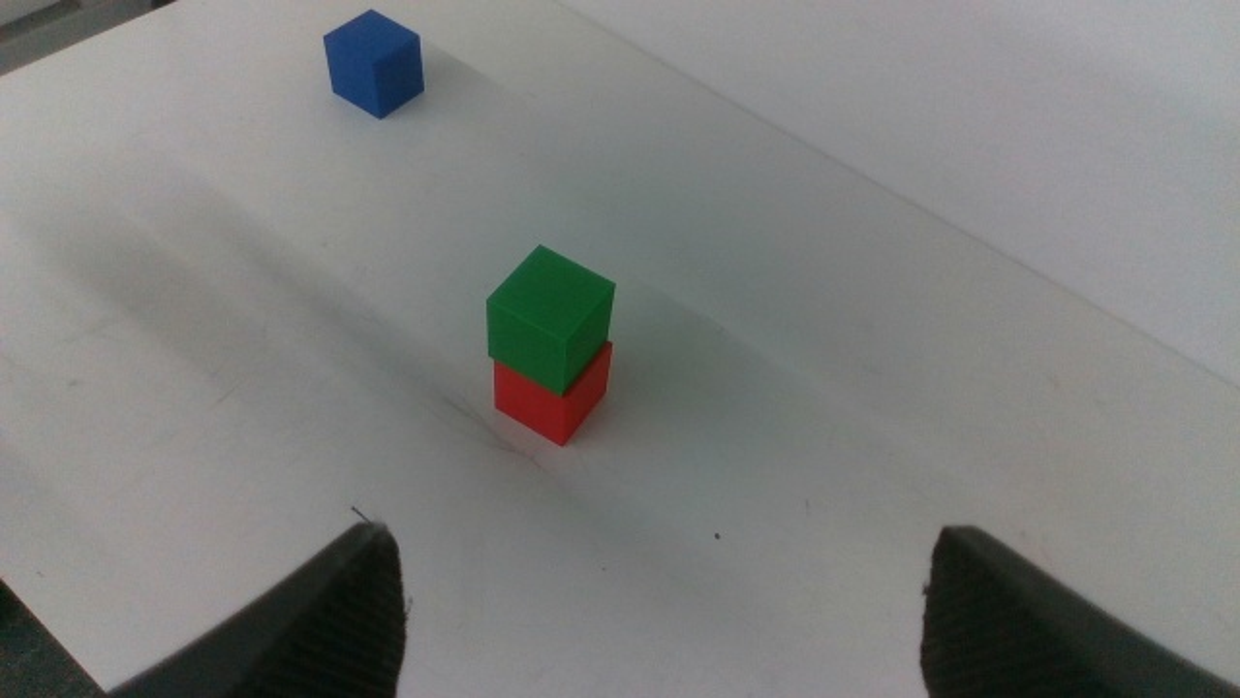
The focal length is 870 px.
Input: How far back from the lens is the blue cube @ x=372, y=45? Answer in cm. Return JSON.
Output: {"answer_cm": 64.3}
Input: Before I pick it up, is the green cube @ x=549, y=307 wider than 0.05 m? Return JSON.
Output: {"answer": true}
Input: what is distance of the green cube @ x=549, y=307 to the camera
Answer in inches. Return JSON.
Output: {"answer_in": 17.8}
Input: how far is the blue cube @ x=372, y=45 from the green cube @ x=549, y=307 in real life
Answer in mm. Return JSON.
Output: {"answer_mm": 312}
